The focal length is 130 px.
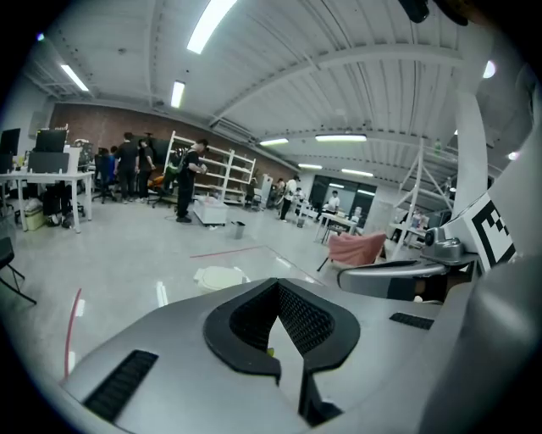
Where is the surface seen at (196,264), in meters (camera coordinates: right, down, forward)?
(-0.847, 0.531, 1.233)

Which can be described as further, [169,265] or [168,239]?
[168,239]

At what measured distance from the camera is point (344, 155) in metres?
3.87

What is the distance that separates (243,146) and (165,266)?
4.95 m

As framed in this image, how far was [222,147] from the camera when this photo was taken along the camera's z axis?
163.50 inches

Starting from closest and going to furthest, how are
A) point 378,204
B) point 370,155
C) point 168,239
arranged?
1. point 168,239
2. point 370,155
3. point 378,204

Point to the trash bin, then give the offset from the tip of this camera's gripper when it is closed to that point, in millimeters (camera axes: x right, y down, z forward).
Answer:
(239,230), offset (-589, 201, 1967)

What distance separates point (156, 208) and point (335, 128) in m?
4.53

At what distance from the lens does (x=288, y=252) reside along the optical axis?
2158 millimetres

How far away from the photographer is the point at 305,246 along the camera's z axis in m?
2.62

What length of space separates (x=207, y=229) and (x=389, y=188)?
21.628 feet

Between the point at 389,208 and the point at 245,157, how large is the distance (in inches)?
239.80

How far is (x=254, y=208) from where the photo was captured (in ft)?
16.66

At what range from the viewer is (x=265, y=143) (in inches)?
155.82

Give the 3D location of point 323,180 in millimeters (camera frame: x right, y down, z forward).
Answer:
(2357, -1650, 5749)

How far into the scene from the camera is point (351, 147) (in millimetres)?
3159

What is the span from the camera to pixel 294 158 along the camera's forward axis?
18.100ft

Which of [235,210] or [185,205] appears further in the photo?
[235,210]
